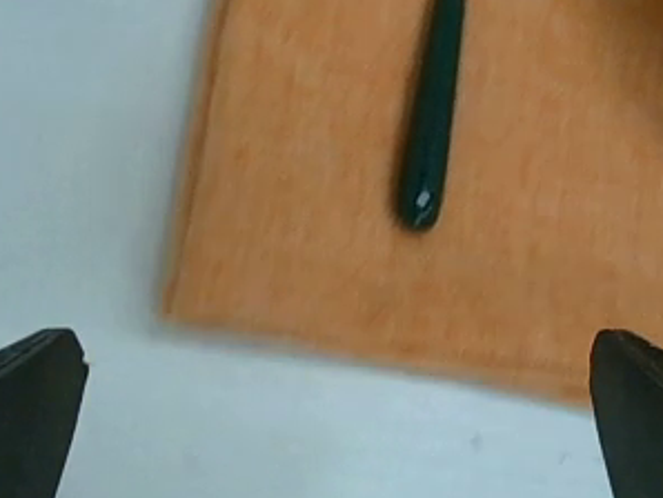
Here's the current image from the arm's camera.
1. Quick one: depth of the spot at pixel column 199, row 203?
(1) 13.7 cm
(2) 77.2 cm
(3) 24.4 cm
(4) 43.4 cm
(3)
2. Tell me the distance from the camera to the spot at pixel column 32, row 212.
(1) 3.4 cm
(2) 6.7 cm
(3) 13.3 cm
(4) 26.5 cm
(4)
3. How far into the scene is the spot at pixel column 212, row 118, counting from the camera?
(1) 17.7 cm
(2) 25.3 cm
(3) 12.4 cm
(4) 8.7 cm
(2)
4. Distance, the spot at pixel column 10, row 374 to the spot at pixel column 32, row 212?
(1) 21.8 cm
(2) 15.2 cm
(2)
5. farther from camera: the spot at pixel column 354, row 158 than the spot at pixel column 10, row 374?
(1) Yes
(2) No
(1)
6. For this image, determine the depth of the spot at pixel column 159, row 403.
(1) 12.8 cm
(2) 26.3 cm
(2)
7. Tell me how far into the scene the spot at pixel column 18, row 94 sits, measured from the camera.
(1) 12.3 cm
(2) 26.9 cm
(2)
